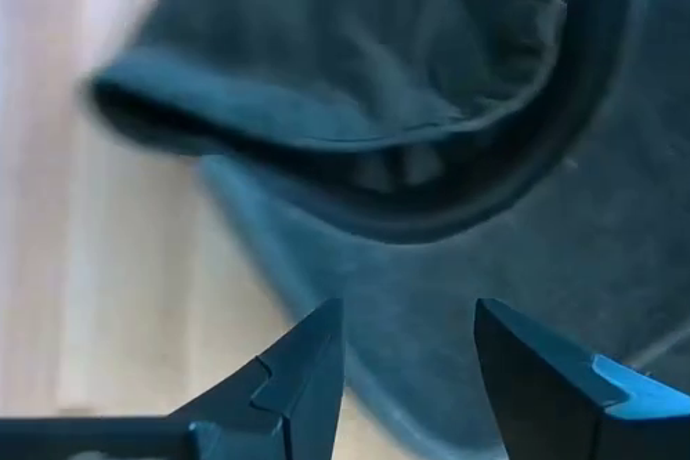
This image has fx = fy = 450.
### Tell me the up/down offset of the dark hat at [527, 152] relative to the end effector's line of sight in the wrist image.
up by 3.2cm

### Say whether the arm needs to shift left or right to align with the dark hat at [527, 152].
right

### After a 14cm push forward along its pointing axis, is the end effector still shy of the dark hat at [527, 152]? Yes or no?
no

